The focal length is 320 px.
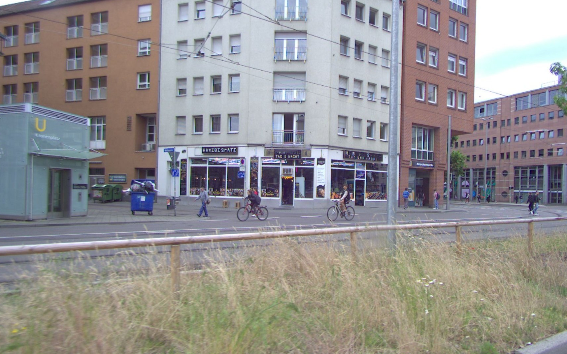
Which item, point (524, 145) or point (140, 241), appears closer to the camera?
point (140, 241)

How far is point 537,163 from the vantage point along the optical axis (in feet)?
192

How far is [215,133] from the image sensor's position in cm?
2562

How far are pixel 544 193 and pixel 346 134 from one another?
177ft

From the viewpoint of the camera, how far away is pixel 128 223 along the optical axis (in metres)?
12.2

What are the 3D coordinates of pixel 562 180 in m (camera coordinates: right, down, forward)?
(48.17, 0.62, 54.52)

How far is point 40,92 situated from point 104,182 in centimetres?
1265

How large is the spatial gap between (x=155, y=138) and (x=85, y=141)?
1176cm

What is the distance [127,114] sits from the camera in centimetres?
2849

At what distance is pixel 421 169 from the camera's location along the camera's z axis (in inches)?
1378

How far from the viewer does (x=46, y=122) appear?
46.1 feet

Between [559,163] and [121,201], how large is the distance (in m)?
67.1

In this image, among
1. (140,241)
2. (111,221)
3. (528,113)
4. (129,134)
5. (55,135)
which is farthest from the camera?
(528,113)

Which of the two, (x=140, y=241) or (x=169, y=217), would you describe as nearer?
(x=140, y=241)

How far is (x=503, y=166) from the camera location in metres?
63.2

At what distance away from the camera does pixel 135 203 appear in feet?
58.3

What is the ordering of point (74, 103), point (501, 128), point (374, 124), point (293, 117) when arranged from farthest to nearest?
point (501, 128)
point (74, 103)
point (374, 124)
point (293, 117)

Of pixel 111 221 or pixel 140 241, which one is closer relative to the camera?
pixel 140 241

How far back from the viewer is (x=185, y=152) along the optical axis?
26264mm

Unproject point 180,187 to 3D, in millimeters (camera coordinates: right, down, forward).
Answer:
(-8231, 784, 26192)

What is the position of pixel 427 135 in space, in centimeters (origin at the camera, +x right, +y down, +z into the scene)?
(1607, -437, 3578)

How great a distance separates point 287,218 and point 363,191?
1251cm

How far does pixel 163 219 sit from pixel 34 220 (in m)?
4.55
